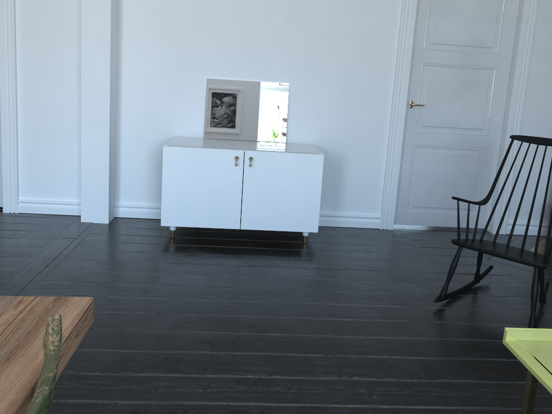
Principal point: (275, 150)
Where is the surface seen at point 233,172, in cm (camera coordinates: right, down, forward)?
(-32, 16, 356)

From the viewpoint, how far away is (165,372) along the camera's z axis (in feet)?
6.69

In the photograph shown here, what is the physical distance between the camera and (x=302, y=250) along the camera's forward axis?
359cm

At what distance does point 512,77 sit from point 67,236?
390 centimetres

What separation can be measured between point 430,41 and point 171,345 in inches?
127

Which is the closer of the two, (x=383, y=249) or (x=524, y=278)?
(x=524, y=278)

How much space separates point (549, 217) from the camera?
419cm

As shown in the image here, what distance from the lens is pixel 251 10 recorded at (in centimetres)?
393

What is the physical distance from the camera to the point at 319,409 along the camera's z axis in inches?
73.6

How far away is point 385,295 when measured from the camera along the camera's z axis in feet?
9.62

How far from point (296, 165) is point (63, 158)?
2.01m

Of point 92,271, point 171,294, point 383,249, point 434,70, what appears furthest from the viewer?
point 434,70

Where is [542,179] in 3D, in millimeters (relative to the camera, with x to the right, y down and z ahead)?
(2418, 266, 4305)

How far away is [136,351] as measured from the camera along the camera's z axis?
218 cm

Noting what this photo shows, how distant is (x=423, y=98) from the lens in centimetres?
419

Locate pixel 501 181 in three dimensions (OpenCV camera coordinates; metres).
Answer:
(2.02, 0.28, 4.25)

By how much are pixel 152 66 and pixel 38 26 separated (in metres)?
0.96

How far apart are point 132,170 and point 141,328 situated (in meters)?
1.92

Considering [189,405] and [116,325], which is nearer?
[189,405]

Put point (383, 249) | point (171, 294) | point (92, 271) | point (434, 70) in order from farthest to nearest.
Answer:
point (434, 70) → point (383, 249) → point (92, 271) → point (171, 294)

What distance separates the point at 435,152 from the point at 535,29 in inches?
52.7

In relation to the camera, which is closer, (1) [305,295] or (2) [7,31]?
(1) [305,295]

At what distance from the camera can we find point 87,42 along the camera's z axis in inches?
146
